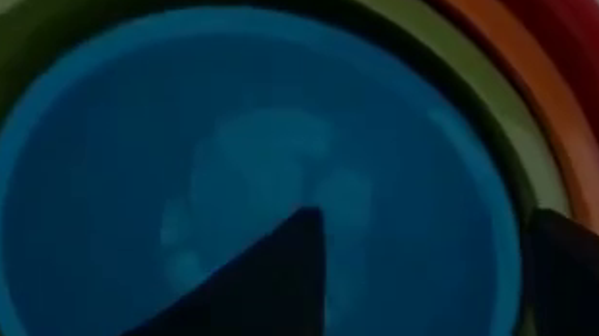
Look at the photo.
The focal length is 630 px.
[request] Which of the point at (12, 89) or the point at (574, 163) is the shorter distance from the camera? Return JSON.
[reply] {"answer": "point at (574, 163)"}
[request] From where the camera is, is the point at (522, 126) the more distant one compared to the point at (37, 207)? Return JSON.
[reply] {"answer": false}
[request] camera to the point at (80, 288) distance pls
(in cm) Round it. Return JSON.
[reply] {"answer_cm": 21}
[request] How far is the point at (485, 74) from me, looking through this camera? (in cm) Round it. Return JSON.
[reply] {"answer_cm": 15}
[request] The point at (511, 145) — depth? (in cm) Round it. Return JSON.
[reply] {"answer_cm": 15}
